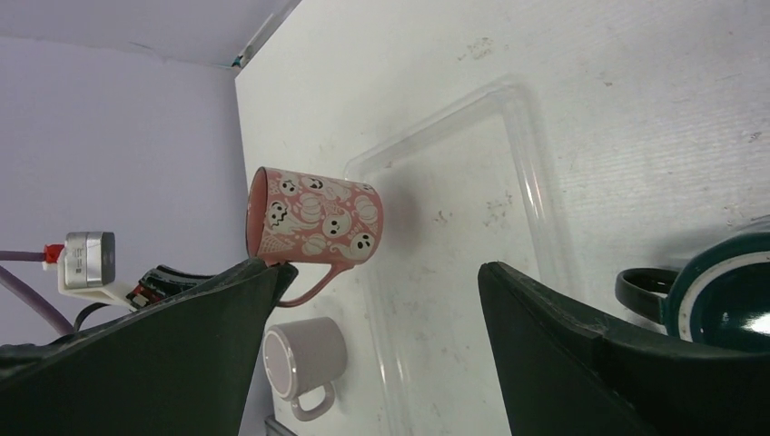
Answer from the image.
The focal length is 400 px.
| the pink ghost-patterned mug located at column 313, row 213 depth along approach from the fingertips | 151 mm |
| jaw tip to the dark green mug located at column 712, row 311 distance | 144 mm |
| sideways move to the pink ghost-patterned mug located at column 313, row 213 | left 59 mm |
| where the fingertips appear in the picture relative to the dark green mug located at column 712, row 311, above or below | above |
